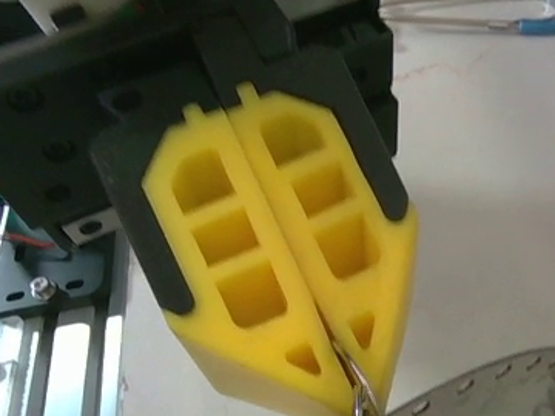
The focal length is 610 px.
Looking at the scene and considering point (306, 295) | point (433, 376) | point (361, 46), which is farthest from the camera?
point (433, 376)

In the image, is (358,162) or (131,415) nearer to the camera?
(358,162)

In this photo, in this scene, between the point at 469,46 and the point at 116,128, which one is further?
the point at 469,46

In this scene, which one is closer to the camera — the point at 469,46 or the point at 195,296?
the point at 195,296

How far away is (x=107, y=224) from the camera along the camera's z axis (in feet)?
0.539

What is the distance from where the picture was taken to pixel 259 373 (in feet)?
0.343

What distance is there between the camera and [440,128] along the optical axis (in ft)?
1.355

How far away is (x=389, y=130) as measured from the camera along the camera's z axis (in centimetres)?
17.9

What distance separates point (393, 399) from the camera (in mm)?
287

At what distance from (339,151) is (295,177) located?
10 mm

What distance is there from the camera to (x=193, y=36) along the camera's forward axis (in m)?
0.131

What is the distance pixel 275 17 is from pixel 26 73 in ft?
0.166

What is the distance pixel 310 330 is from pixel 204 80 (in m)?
0.058

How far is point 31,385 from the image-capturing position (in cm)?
33.5

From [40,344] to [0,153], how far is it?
0.814 ft

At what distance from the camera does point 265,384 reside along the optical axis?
10.6cm

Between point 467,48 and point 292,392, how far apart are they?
42.2 centimetres

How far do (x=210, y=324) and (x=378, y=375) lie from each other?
0.031 m

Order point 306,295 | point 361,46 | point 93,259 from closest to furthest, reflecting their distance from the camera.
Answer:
point 306,295, point 361,46, point 93,259

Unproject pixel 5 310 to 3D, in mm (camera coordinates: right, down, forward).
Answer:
(-155, 60, 365)

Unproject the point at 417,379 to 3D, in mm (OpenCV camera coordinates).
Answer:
(69, 86, 292)

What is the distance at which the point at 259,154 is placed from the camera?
0.118 metres

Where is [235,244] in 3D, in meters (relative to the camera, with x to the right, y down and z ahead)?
(-0.008, 0.007, 0.117)
